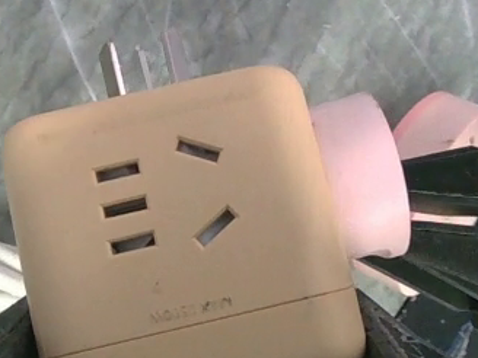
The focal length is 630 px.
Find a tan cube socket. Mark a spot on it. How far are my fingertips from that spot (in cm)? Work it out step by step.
Where the fingertips would meet: at (210, 296), depth ≈ 14.9 cm
Tan cube socket: at (193, 299), depth ≈ 10.6 cm
Ahead = object depth − fingertip depth = 10.6 − 14.9 = -4.3 cm
Right of the fingertips ≈ -0.1 cm
Down from the fingertips ≈ -0.5 cm
Distance = √(ahead² + right² + down²) = √((-4.3)² + (-0.1)² + (-0.5)²) = 4.3 cm
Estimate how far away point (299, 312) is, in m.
0.107
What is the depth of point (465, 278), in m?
0.159
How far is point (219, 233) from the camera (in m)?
0.107
